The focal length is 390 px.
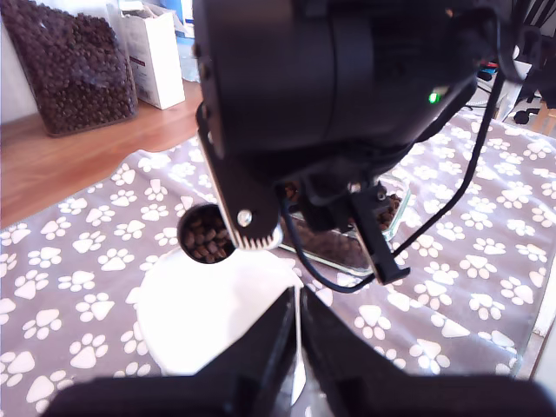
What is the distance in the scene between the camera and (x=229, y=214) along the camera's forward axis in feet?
0.621

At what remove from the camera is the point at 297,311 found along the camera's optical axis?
0.115 m

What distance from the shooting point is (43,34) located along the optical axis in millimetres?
526

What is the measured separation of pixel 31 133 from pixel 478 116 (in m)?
0.724

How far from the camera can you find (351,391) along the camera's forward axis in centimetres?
6.3

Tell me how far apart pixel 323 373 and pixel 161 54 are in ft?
2.135

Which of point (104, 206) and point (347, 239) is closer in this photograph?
point (347, 239)

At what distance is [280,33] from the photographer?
12.9 cm

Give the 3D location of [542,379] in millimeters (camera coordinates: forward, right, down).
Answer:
(317, 209, 134)

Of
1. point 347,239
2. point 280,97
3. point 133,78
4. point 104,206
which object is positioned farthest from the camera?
point 133,78

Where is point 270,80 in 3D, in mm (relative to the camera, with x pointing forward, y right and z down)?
(131, -4, -44)

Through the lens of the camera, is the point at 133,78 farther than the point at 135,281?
Yes

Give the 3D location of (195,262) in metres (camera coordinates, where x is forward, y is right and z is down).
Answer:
(0.310, -0.069, 0.039)

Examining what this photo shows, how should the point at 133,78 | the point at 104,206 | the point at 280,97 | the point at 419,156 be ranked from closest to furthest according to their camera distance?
the point at 280,97 < the point at 104,206 < the point at 419,156 < the point at 133,78

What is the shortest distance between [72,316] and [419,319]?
1.026 ft

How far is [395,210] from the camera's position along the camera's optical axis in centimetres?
40.1

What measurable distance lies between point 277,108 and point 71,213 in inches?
16.27

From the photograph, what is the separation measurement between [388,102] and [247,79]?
55 mm

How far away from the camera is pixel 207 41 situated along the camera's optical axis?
0.420ft

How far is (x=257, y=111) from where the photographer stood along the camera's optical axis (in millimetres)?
135

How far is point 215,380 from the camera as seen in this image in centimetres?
5.8

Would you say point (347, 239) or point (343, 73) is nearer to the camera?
point (343, 73)

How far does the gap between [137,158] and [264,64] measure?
43.6 cm
